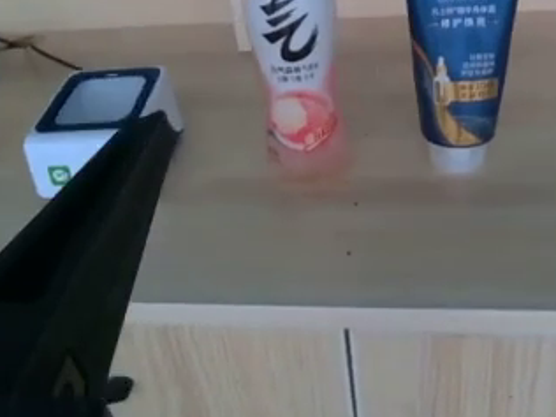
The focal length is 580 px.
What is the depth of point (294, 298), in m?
0.358
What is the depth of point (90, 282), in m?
0.081
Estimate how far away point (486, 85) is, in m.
0.406
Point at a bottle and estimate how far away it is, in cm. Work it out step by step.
Position in the image: (292, 43)
Endpoints: (249, 28), (334, 26)
Size in pixels = √((334 − 249)² + (28 − 26)²) = 85 px
Physical size ≈ 5.5 cm
Depth = focal length × physical size / size in pixels = 580 × 5.5 / 85 = 37.5 cm
